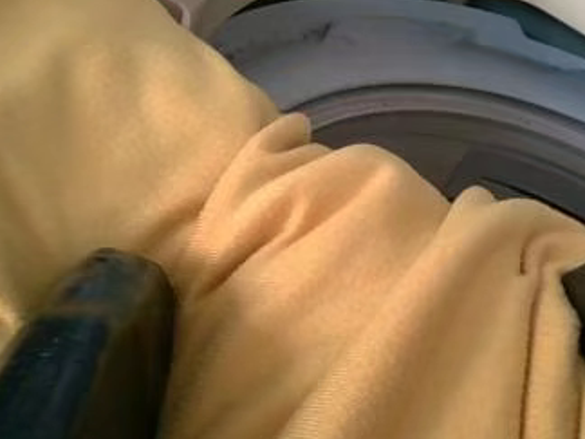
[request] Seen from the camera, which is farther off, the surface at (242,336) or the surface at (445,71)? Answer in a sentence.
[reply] The surface at (445,71) is deeper.
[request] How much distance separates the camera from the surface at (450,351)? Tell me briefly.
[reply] About 0.083m.
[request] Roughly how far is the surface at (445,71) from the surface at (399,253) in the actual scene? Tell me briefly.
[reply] Estimated: 0.320m.
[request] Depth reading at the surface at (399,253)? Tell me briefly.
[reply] Estimated at 0.096m.
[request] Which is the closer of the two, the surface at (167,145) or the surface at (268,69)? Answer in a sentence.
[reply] Pretty sure it's the surface at (167,145).
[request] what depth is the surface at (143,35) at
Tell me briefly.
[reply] About 0.118m from the camera.
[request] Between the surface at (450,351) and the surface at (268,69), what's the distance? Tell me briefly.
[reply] 0.309m
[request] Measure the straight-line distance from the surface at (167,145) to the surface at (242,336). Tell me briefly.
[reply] 0.034m or so.
